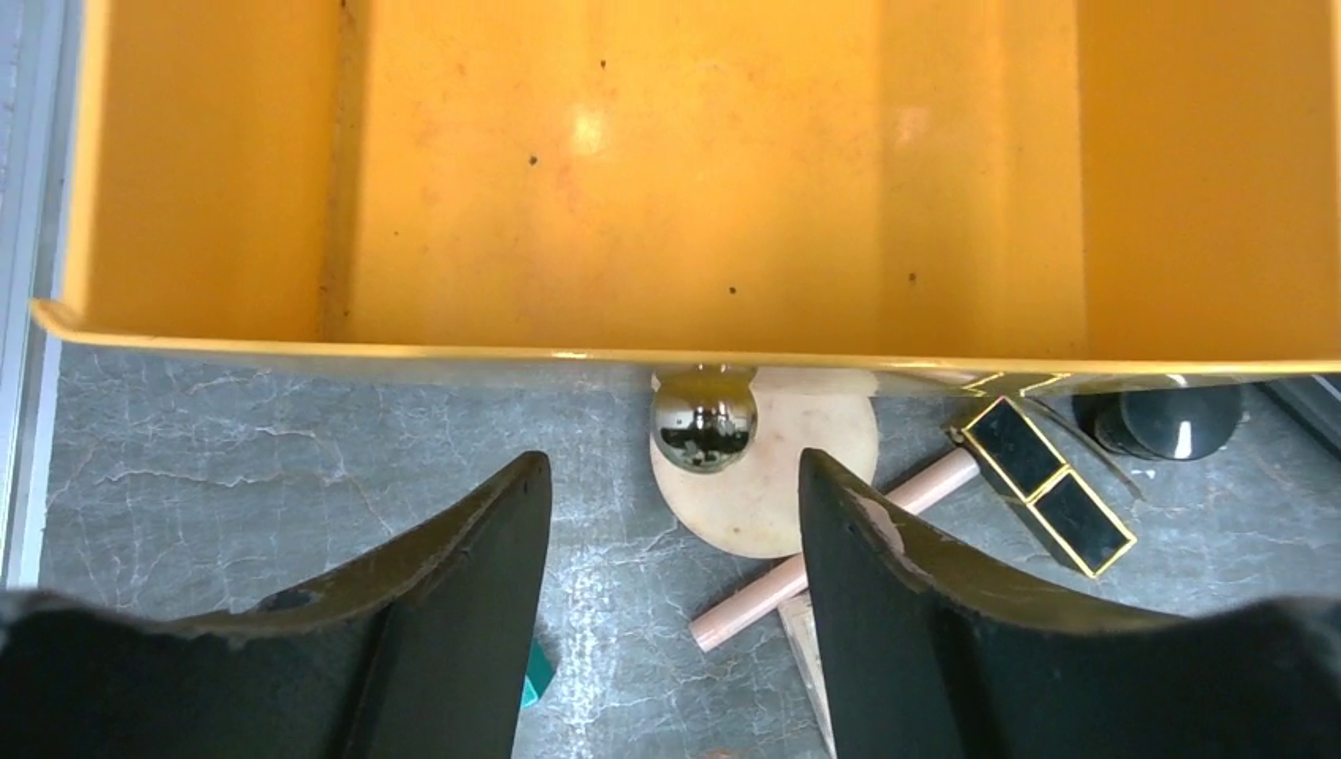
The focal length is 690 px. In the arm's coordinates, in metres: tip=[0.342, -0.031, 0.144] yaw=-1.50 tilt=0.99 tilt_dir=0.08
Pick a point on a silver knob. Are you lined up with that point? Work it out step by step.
Silver knob: at (704, 418)
Where the gripper would land, going straight down: (672, 467)
Gap right in the image ≈ 0.007 m
Gap up in the image ≈ 0.011 m
Image right, in the arm's axes = (cos(yaw), sin(yaw)) = (cos(-1.50), sin(-1.50)) = (0.071, -0.997)
Image up, in the arm's axes = (-sin(yaw), cos(yaw)) = (0.997, 0.071)
Move = gap right · image right + gap up · image up = 0.007 · (0.071, -0.997) + 0.011 · (0.997, 0.071) = (0.011, -0.006) m
Target = tip + move = (0.342, -0.031) + (0.011, -0.006) = (0.353, -0.037) m
Distance to move = √(0.011² + (-0.006)²) = 0.013 m
Lined up (within 0.02 m)? 0.013 < 0.02, so yes
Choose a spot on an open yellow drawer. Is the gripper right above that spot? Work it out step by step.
Open yellow drawer: at (696, 174)
Where the gripper would land, going straight down: (672, 467)
Gap right in the image ≈ 0.006 m
Gap up in the image ≈ 0.078 m
Image right, in the arm's axes = (cos(yaw), sin(yaw)) = (cos(-1.50), sin(-1.50)) = (0.071, -0.997)
Image up, in the arm's axes = (-sin(yaw), cos(yaw)) = (0.997, 0.071)
Move = gap right · image right + gap up · image up = 0.006 · (0.071, -0.997) + 0.078 · (0.997, 0.071) = (0.078, 0.000) m
Target = tip + move = (0.342, -0.031) + (0.078, 0.000) = (0.420, -0.031) m
Distance to move = √(0.078² + 0.000²) = 0.078 m
Lined up (within 0.02 m)? 0.078 ≥ 0.02, so no
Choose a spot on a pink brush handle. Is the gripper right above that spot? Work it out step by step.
Pink brush handle: at (756, 601)
Where the gripper would land, going straight down: (672, 467)
Gap right in the image ≈ 0.027 m
Gap up in the image ≈ -0.053 m
Image right, in the arm's axes = (cos(yaw), sin(yaw)) = (cos(-1.50), sin(-1.50)) = (0.071, -0.997)
Image up, in the arm's axes = (-sin(yaw), cos(yaw)) = (0.997, 0.071)
Move = gap right · image right + gap up · image up = 0.027 · (0.071, -0.997) + (-0.053) · (0.997, 0.071) = (-0.051, -0.031) m
Target = tip + move = (0.342, -0.031) + (-0.051, -0.031) = (0.291, -0.062) m
Distance to move = √((-0.051)² + (-0.031)²) = 0.060 m
Lined up (within 0.02 m)? 0.060 ≥ 0.02, so no
